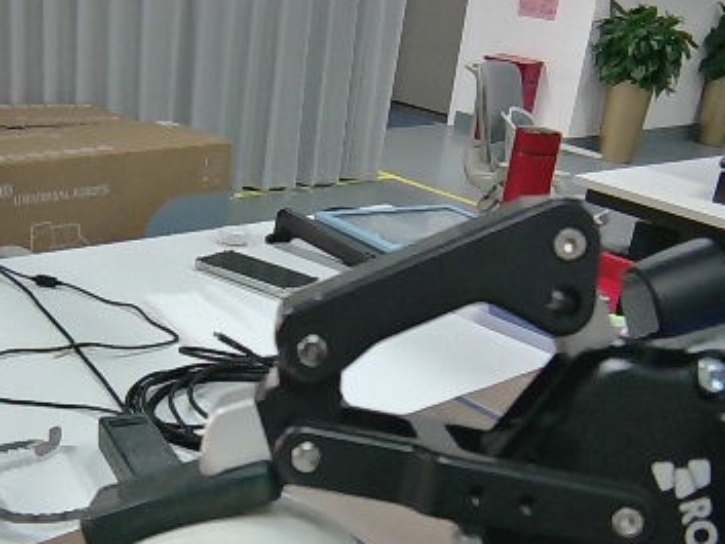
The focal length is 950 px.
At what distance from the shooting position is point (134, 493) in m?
0.172

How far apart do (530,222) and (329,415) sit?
0.164 feet

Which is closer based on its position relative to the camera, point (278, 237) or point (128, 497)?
point (128, 497)

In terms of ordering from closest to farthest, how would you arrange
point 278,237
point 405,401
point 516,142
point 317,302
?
1. point 317,302
2. point 405,401
3. point 516,142
4. point 278,237

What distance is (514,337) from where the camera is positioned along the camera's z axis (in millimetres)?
1217

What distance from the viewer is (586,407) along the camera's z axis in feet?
0.577

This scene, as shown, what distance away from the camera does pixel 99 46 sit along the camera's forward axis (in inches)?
147.80

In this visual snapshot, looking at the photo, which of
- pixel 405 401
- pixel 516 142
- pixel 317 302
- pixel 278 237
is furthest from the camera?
pixel 278 237

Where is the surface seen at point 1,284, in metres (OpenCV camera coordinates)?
(-0.448, 0.014, 1.158)

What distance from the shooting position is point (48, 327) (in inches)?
41.69

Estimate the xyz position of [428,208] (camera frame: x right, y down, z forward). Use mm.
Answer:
(110, -106, 1633)

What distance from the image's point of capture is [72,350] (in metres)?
1.015

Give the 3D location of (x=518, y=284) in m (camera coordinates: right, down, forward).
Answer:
(0.028, 0.002, 0.173)

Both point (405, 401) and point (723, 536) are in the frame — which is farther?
point (405, 401)

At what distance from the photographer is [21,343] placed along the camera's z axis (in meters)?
1.010

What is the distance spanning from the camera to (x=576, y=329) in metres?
0.177

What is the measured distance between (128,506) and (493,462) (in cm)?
6.7

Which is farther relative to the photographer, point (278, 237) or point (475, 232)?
point (278, 237)

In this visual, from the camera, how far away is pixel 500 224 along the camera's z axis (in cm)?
17.2

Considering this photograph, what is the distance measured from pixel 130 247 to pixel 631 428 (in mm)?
1244

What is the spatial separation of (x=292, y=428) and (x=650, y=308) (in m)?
0.130

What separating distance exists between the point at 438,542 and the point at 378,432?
1.595 feet

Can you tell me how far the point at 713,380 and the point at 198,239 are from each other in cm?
128.9
